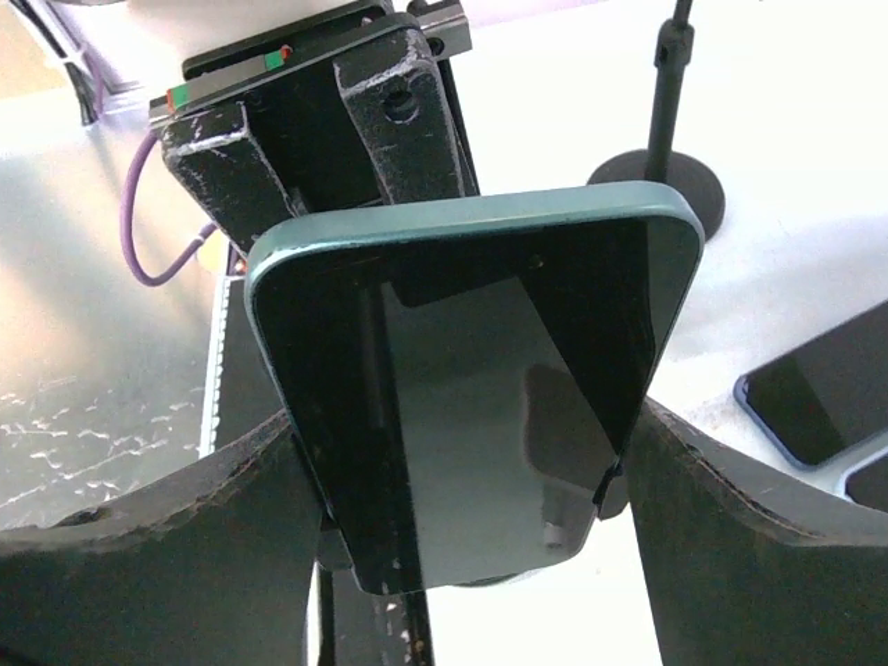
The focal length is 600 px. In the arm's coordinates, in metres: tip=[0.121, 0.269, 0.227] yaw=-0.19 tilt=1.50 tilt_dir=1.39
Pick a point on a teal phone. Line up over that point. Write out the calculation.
Teal phone: at (440, 311)
Spot straight below the gripper: (534, 598)
Error right in the image ~ 0.002 m
Error up in the image ~ -0.016 m, ignoring height (the point only appears above the landing spot because of the viewpoint)
Image right, in the arm's axes = (cos(yaw), sin(yaw)) = (cos(-0.19), sin(-0.19)) = (0.982, -0.189)
Image up, in the arm's axes = (-sin(yaw), cos(yaw)) = (0.189, 0.982)
Move = error right * image right + error up * image up = 0.002 * (0.982, -0.189) + (-0.016) * (0.189, 0.982) = (-0.001, -0.016) m
Target = tip + move = (0.121, 0.269) + (-0.001, -0.016) = (0.120, 0.253) m
Length of the move = sqrt((-0.001)**2 + (-0.016)**2) = 0.016 m
Lined up already (within 0.02 m)? 0.016 < 0.02, so yes
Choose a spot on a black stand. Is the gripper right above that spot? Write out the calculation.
Black stand: at (658, 165)
Spot straight below the gripper: (534, 598)
Error right in the image ~ 0.113 m
Error up in the image ~ 0.296 m
Image right, in the arm's axes = (cos(yaw), sin(yaw)) = (cos(-0.19), sin(-0.19)) = (0.982, -0.189)
Image up, in the arm's axes = (-sin(yaw), cos(yaw)) = (0.189, 0.982)
Move = error right * image right + error up * image up = 0.113 * (0.982, -0.189) + 0.296 * (0.189, 0.982) = (0.167, 0.269) m
Target = tip + move = (0.121, 0.269) + (0.167, 0.269) = (0.288, 0.538) m
Length of the move = sqrt(0.167**2 + 0.269**2) = 0.317 m
Lined up (within 0.02 m)? 0.317 >= 0.02, so no
